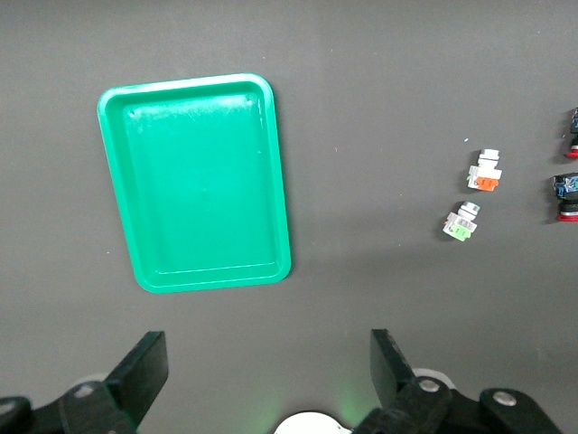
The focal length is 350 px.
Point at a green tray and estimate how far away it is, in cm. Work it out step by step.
Pixel: (194, 181)
Edge pixels: (183, 79), (205, 289)
Apparent size = √((205 - 183)² + (289 - 79)²) = 211 px
Physical size ≈ 33.3 cm
Depth = focal length · physical size / apparent size = 350 · 33.3 / 211 = 55.2 cm
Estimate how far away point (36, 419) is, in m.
0.101
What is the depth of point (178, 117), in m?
0.545
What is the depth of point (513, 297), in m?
0.626
